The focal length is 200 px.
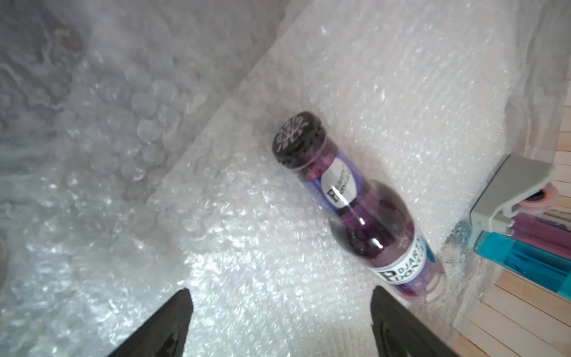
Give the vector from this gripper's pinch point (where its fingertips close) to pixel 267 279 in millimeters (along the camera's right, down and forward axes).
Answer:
(-10, 20, 60)

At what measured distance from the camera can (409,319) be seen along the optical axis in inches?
2.79

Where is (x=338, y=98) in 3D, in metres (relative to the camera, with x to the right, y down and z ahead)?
(0.039, -0.053, 0.135)

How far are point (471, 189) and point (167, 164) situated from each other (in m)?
0.383

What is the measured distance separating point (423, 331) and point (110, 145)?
139 millimetres

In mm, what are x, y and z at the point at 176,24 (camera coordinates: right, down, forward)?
(-45, -64, 86)

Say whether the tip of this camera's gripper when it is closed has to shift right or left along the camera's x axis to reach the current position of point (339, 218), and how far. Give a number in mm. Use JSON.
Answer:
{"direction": "right", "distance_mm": 37}

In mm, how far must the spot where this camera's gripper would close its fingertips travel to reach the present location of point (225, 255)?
52

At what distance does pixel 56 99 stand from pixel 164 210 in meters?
0.059

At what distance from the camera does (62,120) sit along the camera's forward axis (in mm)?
80

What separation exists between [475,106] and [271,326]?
0.301 m

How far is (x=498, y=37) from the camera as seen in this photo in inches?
7.85

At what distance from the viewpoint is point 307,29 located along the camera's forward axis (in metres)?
0.112

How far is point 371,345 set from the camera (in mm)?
290

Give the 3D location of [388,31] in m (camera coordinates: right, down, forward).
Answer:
(0.074, -0.097, 0.136)

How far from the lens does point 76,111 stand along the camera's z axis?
81mm

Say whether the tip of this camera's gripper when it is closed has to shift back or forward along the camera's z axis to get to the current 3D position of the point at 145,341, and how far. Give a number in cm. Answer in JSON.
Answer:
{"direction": "back", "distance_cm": 3.1}

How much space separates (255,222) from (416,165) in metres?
0.171

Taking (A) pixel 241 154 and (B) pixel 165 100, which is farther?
(A) pixel 241 154

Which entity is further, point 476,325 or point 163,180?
point 476,325

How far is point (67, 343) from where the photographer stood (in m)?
0.104

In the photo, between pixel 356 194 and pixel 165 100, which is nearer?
pixel 165 100

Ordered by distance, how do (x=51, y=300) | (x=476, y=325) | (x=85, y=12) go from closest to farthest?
(x=85, y=12) → (x=51, y=300) → (x=476, y=325)

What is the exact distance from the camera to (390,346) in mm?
80

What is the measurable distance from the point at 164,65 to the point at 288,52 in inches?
2.49

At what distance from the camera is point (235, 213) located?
0.415 feet

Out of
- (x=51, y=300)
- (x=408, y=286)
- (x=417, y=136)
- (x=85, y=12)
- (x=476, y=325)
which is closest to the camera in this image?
(x=85, y=12)
